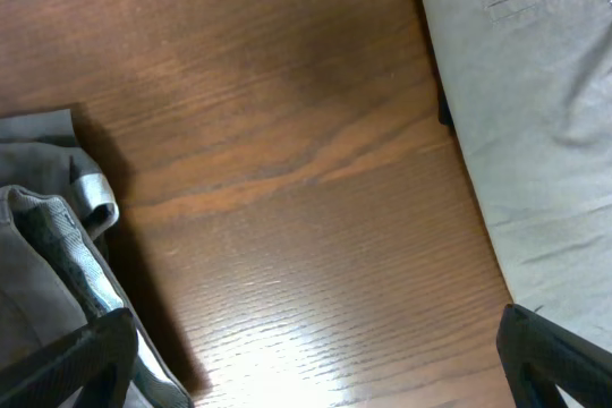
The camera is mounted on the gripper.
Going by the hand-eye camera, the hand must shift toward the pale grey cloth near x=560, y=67 up.
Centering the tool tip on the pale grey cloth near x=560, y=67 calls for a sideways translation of 15.2 cm right.
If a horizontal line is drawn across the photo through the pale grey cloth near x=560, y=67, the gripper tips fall below it.
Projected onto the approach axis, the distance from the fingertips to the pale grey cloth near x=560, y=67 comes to 17.1 cm.
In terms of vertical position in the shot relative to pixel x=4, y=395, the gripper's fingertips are further up.
